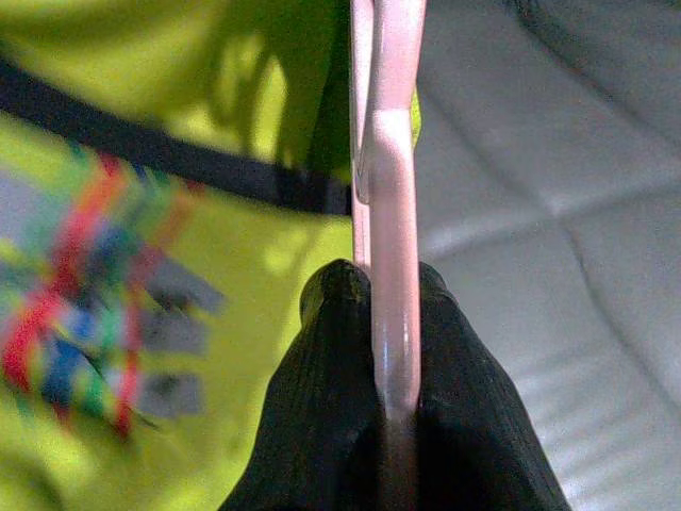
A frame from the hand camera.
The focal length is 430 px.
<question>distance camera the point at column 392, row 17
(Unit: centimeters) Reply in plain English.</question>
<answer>The camera sees the point at column 392, row 17 at a depth of 6 cm.</answer>
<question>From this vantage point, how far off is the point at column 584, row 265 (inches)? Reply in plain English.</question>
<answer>The camera sees the point at column 584, row 265 at a depth of 21 in.</answer>
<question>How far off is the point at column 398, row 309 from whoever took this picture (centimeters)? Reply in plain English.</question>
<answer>The distance from the camera to the point at column 398, row 309 is 6 cm.</answer>
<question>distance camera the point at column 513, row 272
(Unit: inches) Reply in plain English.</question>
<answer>The camera is separated from the point at column 513, row 272 by 20 in.</answer>
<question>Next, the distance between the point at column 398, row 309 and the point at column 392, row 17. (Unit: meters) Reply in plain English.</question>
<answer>Measured in 3D, the distance from the point at column 398, row 309 to the point at column 392, row 17 is 0.04 m.</answer>
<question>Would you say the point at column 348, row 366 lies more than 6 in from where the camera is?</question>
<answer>No.</answer>
